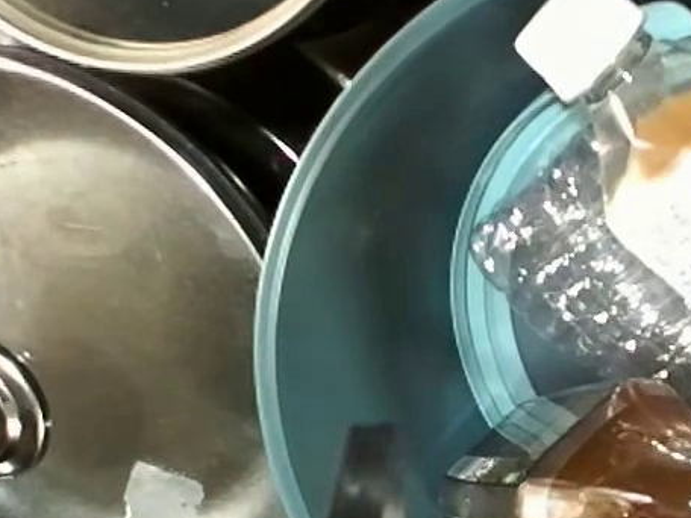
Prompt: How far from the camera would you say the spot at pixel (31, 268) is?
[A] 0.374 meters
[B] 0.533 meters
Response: [B]

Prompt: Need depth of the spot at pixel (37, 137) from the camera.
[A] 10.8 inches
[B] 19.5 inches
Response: [B]

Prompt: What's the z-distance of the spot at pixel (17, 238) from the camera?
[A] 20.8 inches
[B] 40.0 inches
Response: [A]

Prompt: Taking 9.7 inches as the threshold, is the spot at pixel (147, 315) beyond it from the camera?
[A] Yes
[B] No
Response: [A]

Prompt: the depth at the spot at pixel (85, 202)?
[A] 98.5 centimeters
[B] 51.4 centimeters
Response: [B]

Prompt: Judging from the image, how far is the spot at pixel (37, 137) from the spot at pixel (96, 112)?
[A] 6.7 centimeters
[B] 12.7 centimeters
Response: [A]

